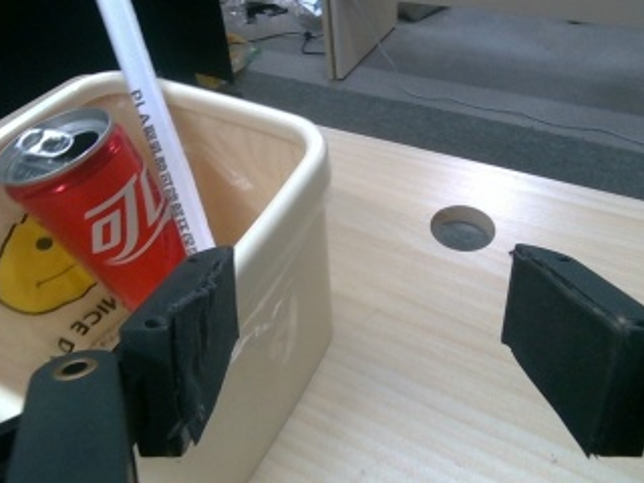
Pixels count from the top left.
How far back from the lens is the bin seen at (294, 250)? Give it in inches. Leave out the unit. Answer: 7.2
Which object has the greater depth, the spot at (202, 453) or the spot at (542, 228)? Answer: spot at (542, 228)
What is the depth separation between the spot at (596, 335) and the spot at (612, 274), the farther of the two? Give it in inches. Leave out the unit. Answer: 9.0
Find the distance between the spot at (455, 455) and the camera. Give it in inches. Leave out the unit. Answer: 9.2
